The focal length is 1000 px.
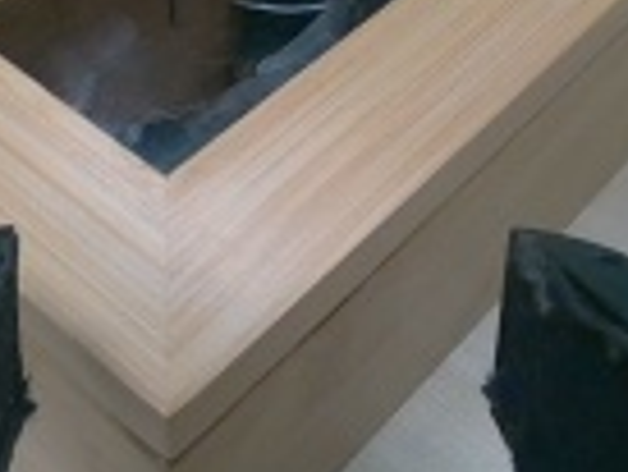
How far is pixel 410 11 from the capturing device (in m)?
0.148

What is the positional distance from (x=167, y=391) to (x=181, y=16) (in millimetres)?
115

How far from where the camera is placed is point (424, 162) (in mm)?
131

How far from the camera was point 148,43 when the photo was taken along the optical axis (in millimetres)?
200

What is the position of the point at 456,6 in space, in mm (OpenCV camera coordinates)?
(20, -33, 150)

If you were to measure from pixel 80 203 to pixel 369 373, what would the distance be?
65 mm

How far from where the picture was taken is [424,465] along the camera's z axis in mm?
199

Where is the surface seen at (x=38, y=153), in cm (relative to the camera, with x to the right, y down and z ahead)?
(-3.5, -1.1, 12.5)

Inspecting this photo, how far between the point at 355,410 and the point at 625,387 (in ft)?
0.326

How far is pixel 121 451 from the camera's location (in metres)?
0.123

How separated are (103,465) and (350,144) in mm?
54

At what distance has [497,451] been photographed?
0.203 metres

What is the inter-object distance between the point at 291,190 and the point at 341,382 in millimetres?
42

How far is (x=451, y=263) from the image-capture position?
0.168 m

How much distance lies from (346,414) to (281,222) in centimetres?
5.8

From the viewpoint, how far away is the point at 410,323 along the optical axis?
0.168 meters

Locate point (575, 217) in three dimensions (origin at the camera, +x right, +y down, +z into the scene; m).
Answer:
(0.058, -0.004, 0.237)

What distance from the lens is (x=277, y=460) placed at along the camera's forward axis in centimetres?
15.3
